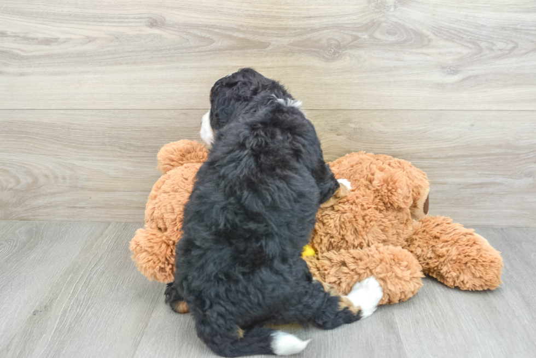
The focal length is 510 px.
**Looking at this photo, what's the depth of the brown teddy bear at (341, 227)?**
63.7 cm.

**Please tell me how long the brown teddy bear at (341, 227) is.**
45.0 cm.

